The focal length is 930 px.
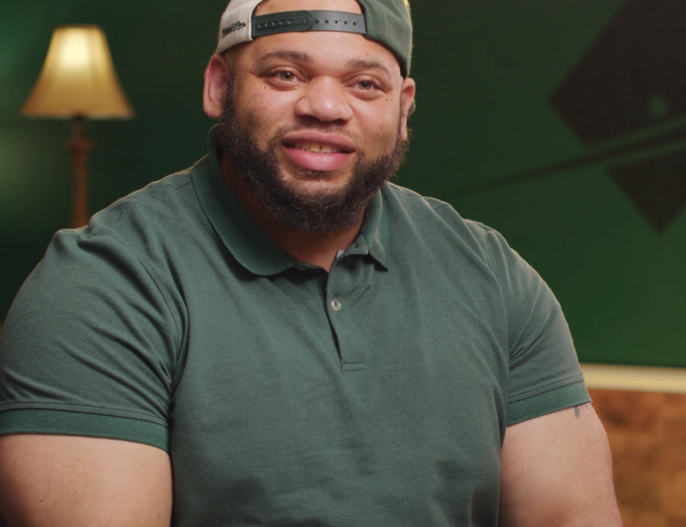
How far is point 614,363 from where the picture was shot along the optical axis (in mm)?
2768

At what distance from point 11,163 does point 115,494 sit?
8.89 feet

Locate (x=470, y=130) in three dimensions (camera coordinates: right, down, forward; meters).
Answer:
(0.40, -0.42, 2.92)

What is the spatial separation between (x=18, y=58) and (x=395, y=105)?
2.47m

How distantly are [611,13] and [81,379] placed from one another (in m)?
2.14

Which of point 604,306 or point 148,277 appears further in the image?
point 604,306

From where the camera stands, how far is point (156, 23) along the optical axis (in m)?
3.32

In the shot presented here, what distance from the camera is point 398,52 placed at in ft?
4.69

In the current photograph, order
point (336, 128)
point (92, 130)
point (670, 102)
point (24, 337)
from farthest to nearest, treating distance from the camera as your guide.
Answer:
point (92, 130)
point (670, 102)
point (336, 128)
point (24, 337)

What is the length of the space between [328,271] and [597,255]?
5.30 ft

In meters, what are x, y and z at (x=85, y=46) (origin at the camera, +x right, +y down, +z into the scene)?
(-0.84, -0.71, 3.11)

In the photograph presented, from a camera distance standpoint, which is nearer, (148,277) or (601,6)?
(148,277)

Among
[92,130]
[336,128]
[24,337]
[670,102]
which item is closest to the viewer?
[24,337]

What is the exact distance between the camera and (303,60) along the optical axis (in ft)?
4.40

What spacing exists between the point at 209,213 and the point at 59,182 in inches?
92.2

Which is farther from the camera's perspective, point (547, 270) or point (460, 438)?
point (547, 270)

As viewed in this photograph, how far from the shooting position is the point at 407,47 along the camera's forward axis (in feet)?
4.80

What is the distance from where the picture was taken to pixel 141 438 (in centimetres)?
114

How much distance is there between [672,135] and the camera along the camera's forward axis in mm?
2675

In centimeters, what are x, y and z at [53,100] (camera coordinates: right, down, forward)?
(-93, -53, 307)

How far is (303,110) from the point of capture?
134 cm

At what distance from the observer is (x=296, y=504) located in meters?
1.17

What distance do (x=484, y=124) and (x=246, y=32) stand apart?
5.35 feet
